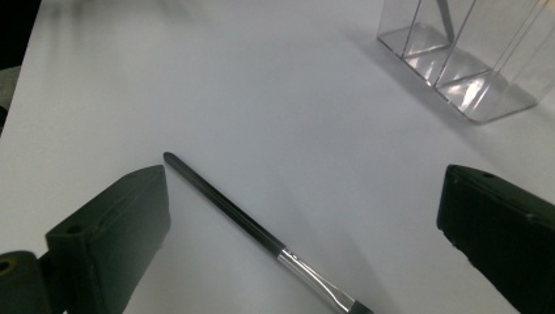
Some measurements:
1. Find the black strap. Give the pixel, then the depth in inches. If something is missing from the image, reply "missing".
missing
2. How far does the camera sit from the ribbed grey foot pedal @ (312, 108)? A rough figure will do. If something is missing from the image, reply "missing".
missing
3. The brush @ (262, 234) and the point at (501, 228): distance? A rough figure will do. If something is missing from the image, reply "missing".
4 inches
